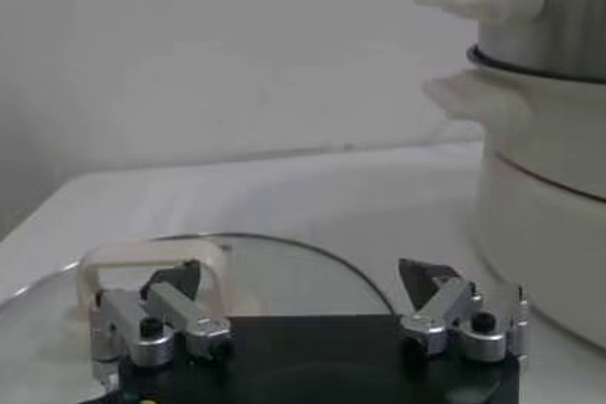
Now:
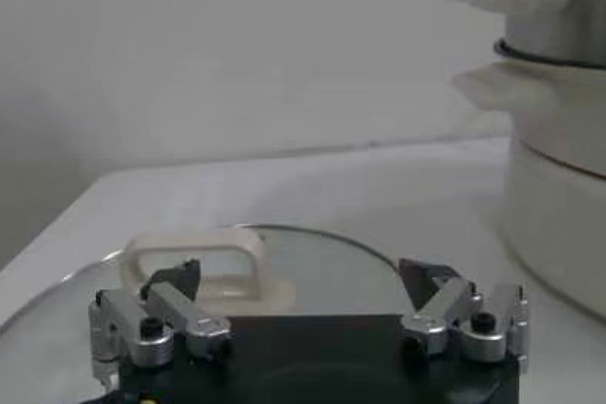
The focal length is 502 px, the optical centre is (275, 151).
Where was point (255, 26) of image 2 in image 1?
[228, 27]
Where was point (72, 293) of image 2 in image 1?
[27, 307]
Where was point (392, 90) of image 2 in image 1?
[368, 94]
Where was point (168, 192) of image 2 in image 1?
[137, 197]
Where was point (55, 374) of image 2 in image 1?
[4, 396]
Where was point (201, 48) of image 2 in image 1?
[174, 48]
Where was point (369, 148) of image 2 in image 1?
[345, 152]
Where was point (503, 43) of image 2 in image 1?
[476, 49]
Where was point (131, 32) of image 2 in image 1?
[101, 31]
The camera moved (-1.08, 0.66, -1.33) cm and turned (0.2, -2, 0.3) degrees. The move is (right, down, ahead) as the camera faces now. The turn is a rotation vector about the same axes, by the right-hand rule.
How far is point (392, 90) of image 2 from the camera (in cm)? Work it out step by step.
Same point in image 1: (368, 94)
Lens distortion: small
With the camera's turn undone = (368, 94) rotated by (-0.2, 2, -0.3) degrees = (386, 95)
Shift in x = 386 - 392 = -6 px, too small to triangulate
Depth ≈ 62.4 cm
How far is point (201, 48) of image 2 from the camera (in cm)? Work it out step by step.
Same point in image 1: (174, 48)
Lens distortion: small
With the camera's turn undone = (174, 48) rotated by (-0.2, 2, -0.3) degrees = (192, 51)
Shift in x = 192 - 201 = -9 px, too small to triangulate
Depth ≈ 61.6 cm
